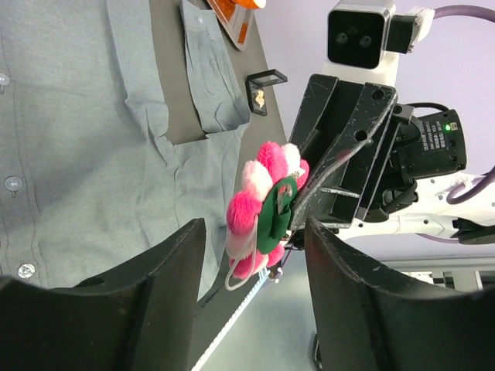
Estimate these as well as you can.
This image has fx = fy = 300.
### If the robot picked up the garment located at (107, 188), would it need to carry it left or right to reach the pale button located at (26, 270)?
Left.

### For moving the pale button located at (26, 270) to the garment located at (107, 188), state the direction in the image: up or down.
Up.

### Does pushing the gripper 0.047 m ahead make its fingertips overshoot the pale button located at (26, 270)?
Yes.

